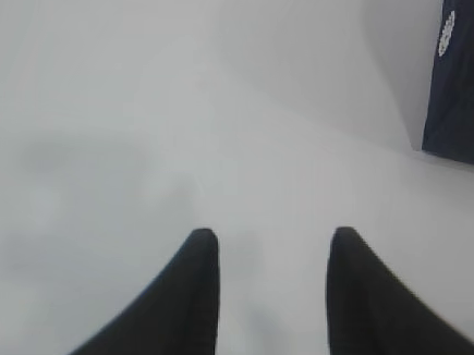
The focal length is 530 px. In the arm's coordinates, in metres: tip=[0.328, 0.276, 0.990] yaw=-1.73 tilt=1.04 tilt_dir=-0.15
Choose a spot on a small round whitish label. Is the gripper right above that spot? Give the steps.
Small round whitish label: pixel (447, 34)
Where the gripper would land: below the picture
Error right in the picture ≈ 0.131 m
Error up in the picture ≈ 0.253 m
Picture right, in the arm's axes = (cos(yaw), sin(yaw)) = (cos(-1.73), sin(-1.73)) = (-0.159, -0.987)
Picture up, in the arm's axes = (-sin(yaw), cos(yaw)) = (0.987, -0.159)
Move = error right × picture right + error up × picture up = 0.131 × (-0.159, -0.987) + 0.253 × (0.987, -0.159) = (0.229, -0.170) m
New position = tip + move = (0.328, 0.276) + (0.229, -0.170) = (0.557, 0.106) m
Length of the move = √(0.229² + (-0.170)²) = 0.285 m
Lined up (within 0.02 m)? 0.285 ≥ 0.02, so no
